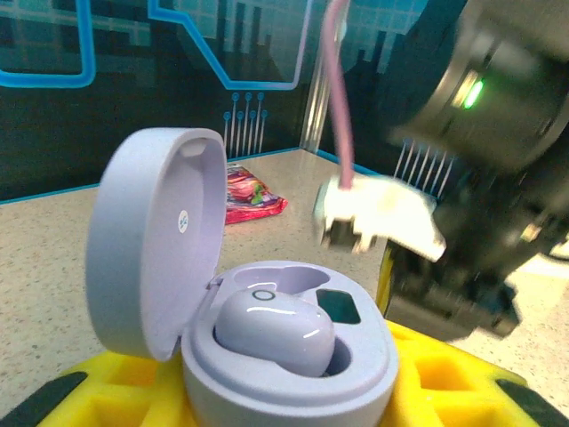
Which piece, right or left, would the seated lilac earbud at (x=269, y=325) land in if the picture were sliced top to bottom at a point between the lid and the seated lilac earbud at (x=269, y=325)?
Right
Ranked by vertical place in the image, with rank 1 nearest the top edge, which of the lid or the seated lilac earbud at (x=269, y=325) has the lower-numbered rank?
The lid
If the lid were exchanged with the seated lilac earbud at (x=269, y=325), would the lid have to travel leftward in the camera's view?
No
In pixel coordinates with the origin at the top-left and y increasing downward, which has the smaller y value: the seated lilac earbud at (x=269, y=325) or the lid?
The lid
